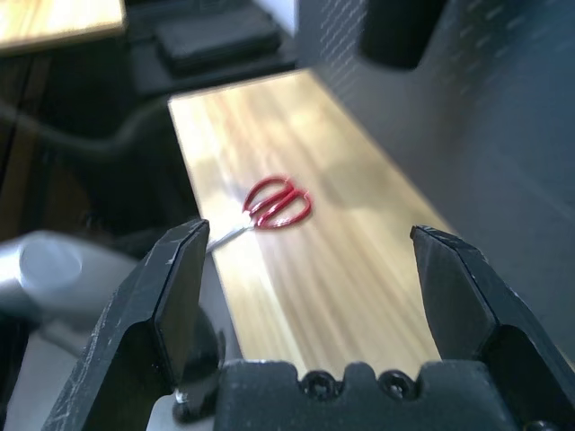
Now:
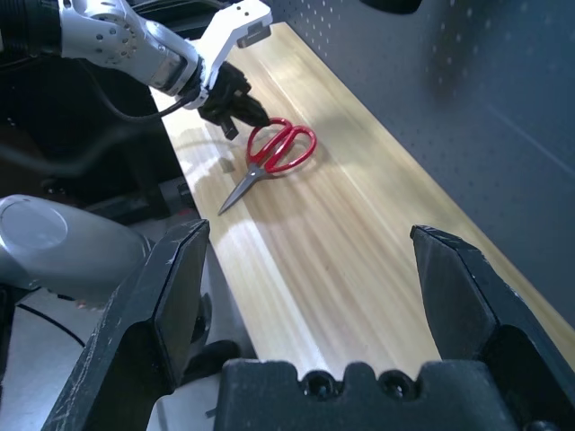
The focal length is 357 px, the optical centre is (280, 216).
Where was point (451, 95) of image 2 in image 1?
[460, 142]
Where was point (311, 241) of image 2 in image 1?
[317, 286]
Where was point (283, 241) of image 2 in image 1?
[289, 284]
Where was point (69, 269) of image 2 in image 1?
[81, 305]
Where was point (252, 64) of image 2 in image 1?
[271, 109]
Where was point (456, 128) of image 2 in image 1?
[467, 175]
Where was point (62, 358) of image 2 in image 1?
hidden
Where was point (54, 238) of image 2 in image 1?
[69, 275]
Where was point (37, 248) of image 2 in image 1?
[52, 284]
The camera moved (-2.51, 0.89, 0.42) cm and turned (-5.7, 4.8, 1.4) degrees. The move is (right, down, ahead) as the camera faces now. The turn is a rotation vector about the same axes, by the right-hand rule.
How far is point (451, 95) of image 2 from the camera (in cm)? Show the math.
Same point in image 1: (460, 142)
Lens distortion: small
Without the rotation = (460, 142) rotated by (5.7, -4.8, -1.4) degrees = (426, 104)
Parallax in x = 426 - 451 = -25 px
Pixels from centre = 426 - 280 = 146 px
Depth = (focal length * move right - pixels from centre * move ahead) / parallax = (357 * (-2.51) - 146 * 0.42) / (-25) = (-896.07 - 61.32) / (-25) = -957.39 / (-25) = 38.3 cm
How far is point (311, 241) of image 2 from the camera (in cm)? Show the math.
Same point in image 1: (317, 286)
Lens distortion: small
Without the rotation = (317, 286) rotated by (5.7, -4.8, -1.4) degrees = (288, 249)
Parallax in x = 288 - 311 = -23 px
Pixels from centre = 288 - 280 = 8 px
Depth = (focal length * move right - pixels from centre * move ahead) / parallax = (357 * (-2.51) - 8 * 0.42) / (-23) = (-896.07 - 3.36) / (-23) = -899.43 / (-23) = 39.1 cm
